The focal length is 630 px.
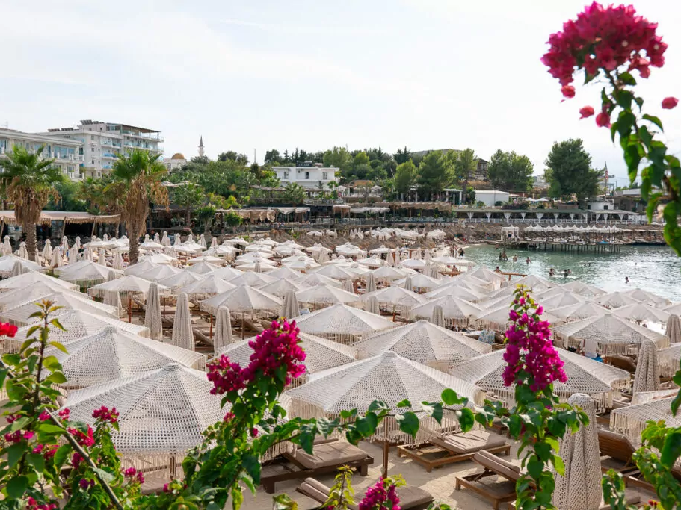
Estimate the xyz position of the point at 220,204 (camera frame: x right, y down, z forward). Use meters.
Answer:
(-10.66, -4.46, 55.51)

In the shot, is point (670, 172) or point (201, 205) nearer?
point (670, 172)

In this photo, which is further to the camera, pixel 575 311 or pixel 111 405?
pixel 575 311

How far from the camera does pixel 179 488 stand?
2563 millimetres

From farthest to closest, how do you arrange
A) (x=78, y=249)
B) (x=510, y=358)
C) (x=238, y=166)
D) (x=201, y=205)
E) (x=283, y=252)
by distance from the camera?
(x=238, y=166), (x=201, y=205), (x=283, y=252), (x=78, y=249), (x=510, y=358)

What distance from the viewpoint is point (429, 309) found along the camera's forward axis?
14476 millimetres

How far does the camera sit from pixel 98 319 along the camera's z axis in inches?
405

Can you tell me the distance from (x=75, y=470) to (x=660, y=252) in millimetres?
74698

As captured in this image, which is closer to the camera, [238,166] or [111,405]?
[111,405]

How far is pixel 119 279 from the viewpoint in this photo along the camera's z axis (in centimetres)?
1524

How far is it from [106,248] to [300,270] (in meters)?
11.8

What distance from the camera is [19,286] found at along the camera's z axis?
14493 millimetres

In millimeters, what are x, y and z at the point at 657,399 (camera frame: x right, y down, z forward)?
(3998, 1821, 7980)

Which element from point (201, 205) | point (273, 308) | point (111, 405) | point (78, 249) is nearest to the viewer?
point (111, 405)

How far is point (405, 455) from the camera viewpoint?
9.08m

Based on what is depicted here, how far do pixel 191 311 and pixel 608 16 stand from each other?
18862 millimetres

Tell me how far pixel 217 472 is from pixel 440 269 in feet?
95.9

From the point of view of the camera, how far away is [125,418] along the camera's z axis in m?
6.21

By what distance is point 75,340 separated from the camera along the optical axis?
906 centimetres

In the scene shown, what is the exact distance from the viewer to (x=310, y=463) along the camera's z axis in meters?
7.95

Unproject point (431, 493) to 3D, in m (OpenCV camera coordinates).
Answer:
(1.16, 3.04, 7.99)

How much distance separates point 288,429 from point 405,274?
63.7ft

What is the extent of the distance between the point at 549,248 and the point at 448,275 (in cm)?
4738
